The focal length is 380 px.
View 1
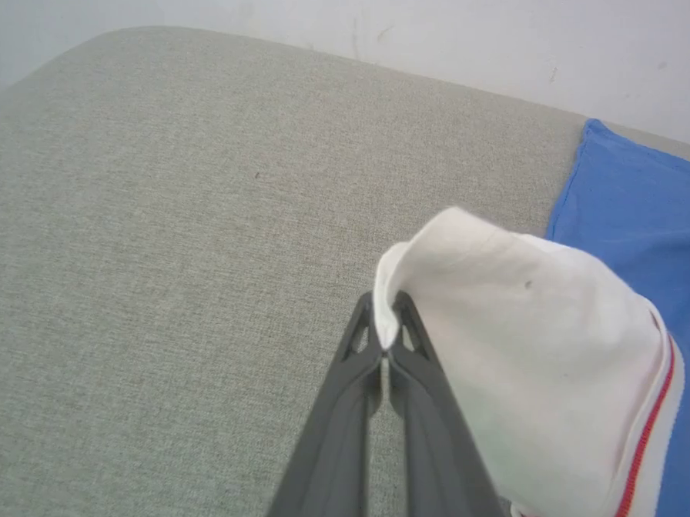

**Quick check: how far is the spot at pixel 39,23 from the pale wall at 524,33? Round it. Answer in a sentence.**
It's about 70 centimetres.

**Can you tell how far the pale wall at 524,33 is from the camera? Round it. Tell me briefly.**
Roughly 45 centimetres from the viewpoint.

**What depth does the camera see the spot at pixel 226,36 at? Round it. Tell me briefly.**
Approximately 43 centimetres.

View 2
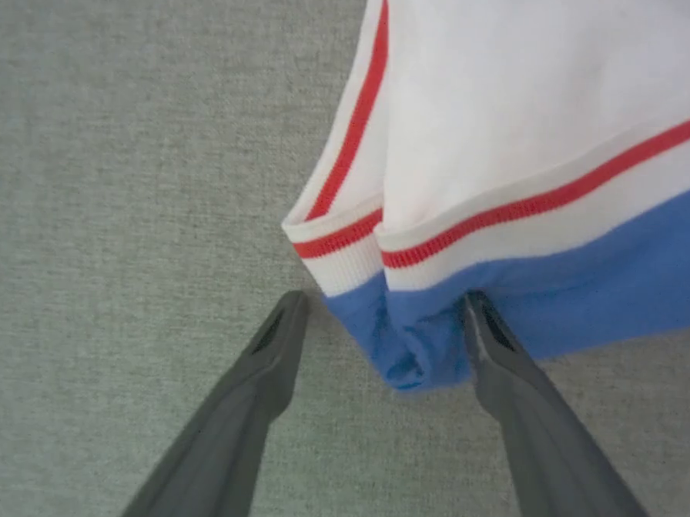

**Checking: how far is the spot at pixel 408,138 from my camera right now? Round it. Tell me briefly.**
Maybe 9 centimetres.

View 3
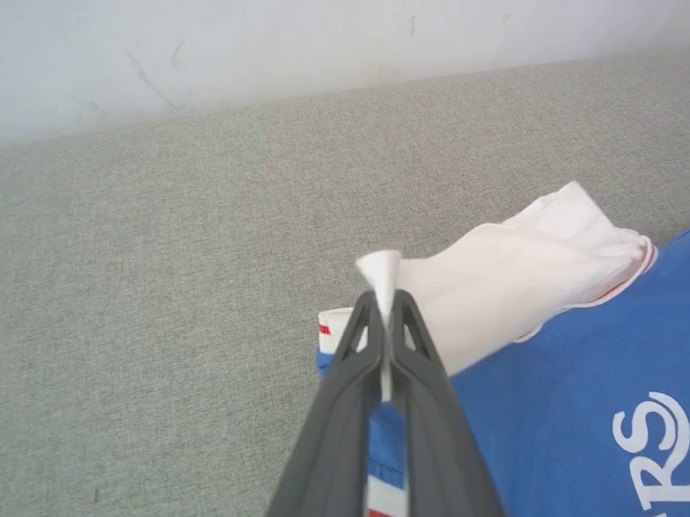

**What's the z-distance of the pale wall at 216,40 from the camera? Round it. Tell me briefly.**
37 centimetres or so.

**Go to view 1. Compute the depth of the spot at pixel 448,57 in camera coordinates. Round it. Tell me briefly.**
Maybe 50 centimetres.

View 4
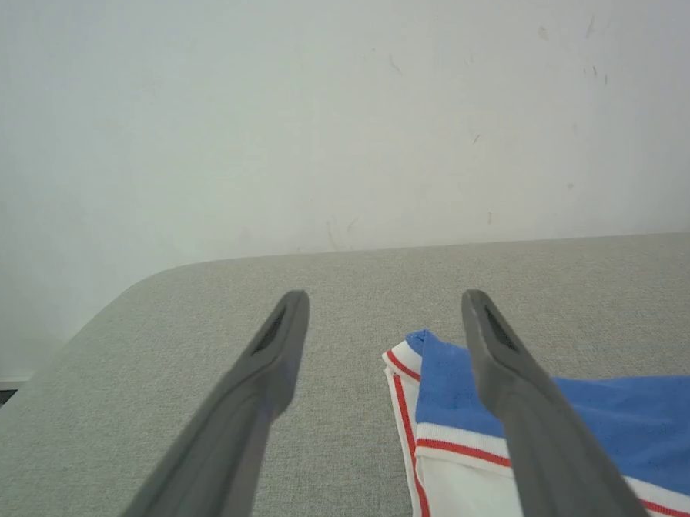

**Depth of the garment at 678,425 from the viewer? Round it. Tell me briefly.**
Depth: 20 centimetres.

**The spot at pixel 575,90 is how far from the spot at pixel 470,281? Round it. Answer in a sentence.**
My estimate is 35 centimetres.

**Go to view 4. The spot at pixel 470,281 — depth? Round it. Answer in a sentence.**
It's roughly 39 centimetres from the lens.

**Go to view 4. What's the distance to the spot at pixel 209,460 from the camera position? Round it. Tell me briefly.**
6 centimetres or so.

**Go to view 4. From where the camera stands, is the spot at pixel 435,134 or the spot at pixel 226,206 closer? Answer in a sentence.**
The nearer one is the spot at pixel 435,134.

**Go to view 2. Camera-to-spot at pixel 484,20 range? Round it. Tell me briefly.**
9 centimetres, roughly.

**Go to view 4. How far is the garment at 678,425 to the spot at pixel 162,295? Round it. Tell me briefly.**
Straight line: 51 centimetres.

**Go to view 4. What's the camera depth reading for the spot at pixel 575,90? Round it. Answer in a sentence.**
The spot at pixel 575,90 sits about 50 centimetres away.

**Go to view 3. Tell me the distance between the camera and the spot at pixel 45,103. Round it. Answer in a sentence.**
Its depth is about 40 centimetres.

